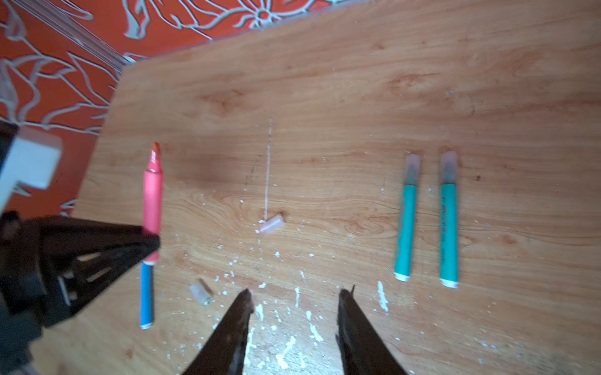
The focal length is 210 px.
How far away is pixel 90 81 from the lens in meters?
0.59

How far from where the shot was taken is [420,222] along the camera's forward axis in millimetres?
241

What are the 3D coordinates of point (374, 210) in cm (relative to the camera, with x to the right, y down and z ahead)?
(10.2, 3.4, 26.3)

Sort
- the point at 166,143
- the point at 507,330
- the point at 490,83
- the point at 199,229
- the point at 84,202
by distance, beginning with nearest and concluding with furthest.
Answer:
1. the point at 507,330
2. the point at 490,83
3. the point at 199,229
4. the point at 166,143
5. the point at 84,202

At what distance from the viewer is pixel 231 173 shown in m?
0.36

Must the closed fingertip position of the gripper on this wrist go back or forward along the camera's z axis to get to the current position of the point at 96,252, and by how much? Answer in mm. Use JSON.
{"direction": "forward", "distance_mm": 83}

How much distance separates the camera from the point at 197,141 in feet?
1.38

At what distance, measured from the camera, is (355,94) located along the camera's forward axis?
312 mm

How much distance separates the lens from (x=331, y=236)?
0.901 feet

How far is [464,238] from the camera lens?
22.2cm

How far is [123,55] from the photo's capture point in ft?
2.04

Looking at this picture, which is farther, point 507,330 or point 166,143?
point 166,143

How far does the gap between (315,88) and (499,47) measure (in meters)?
0.23

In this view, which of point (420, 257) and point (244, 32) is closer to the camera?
point (420, 257)

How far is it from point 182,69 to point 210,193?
0.32 m

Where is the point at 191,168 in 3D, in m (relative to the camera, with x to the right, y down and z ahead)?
(-0.197, -0.023, 0.406)

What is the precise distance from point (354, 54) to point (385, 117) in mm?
118

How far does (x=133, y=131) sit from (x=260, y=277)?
47.5cm

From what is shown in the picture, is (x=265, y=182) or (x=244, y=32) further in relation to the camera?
(x=244, y=32)

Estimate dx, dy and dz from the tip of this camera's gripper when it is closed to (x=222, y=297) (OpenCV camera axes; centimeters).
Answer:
(-10.4, 11.1, 21.8)

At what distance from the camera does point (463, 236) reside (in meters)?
0.22

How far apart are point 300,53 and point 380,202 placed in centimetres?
27.9

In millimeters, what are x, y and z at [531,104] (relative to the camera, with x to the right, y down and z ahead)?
(259, -78, 229)

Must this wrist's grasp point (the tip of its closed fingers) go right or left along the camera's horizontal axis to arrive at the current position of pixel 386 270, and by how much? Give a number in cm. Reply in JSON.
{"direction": "right", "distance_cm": 10.9}

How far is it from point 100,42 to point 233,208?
64.1 centimetres

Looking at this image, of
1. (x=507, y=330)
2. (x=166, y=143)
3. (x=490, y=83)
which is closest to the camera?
(x=507, y=330)

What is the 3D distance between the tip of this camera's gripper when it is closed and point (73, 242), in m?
0.19
